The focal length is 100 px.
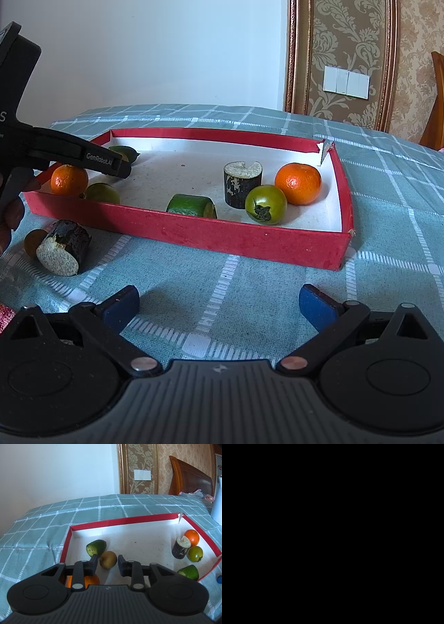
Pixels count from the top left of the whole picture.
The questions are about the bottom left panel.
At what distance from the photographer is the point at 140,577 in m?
0.07

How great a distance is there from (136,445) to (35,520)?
32.73 inches

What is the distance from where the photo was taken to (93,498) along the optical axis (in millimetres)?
506

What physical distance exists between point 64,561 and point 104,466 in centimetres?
74.7

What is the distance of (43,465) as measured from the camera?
514mm

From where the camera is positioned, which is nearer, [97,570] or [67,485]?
[97,570]

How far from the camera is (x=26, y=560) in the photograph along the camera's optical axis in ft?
0.61

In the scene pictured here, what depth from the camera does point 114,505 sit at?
0.40 m

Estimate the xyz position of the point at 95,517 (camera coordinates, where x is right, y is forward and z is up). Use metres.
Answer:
(-0.040, 0.333, 0.045)

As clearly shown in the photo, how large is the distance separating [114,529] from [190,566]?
183mm

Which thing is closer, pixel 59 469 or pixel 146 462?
pixel 59 469

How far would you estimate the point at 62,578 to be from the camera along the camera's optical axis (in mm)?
74

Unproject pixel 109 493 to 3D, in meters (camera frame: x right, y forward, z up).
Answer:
(0.012, 0.803, 0.309)

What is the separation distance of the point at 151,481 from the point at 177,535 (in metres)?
0.73

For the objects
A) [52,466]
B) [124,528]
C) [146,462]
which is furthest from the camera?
[146,462]

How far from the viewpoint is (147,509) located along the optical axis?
36.6cm

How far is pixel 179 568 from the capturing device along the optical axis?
0.15m
